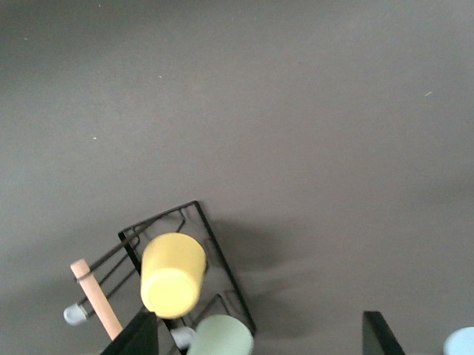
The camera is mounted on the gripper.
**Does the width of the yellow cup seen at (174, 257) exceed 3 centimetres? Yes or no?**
Yes.

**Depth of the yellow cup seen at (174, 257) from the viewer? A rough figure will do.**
38 centimetres.

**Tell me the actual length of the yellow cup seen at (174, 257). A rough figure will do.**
10 centimetres.

